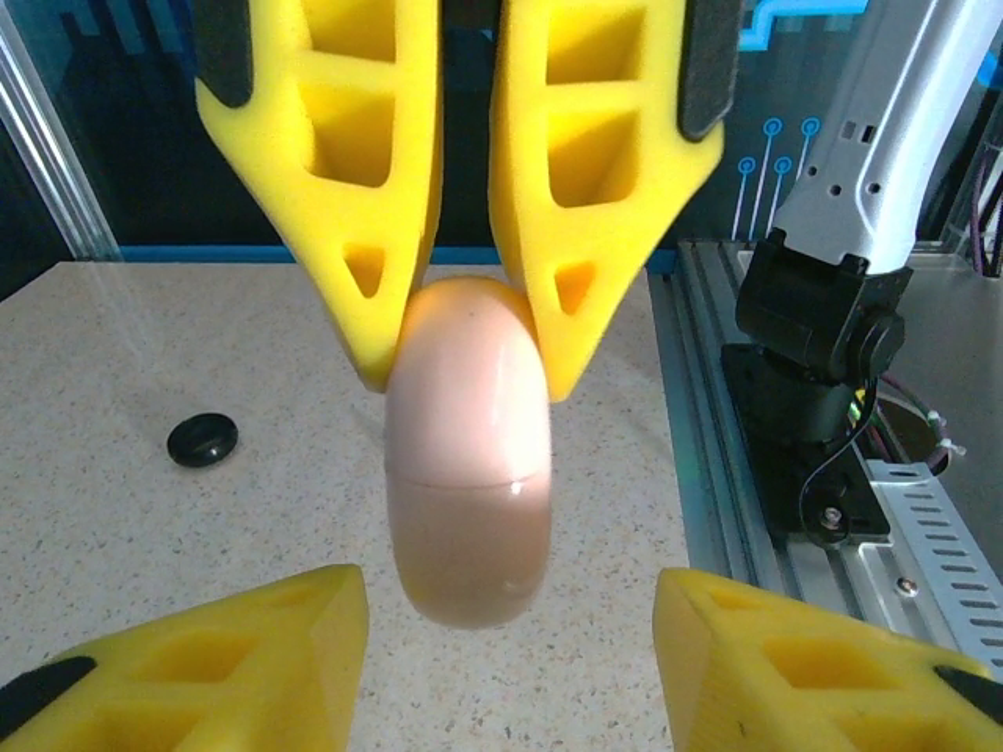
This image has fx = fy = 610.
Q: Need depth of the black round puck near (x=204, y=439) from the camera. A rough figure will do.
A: ~17 inches
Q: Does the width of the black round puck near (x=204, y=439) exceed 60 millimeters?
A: no
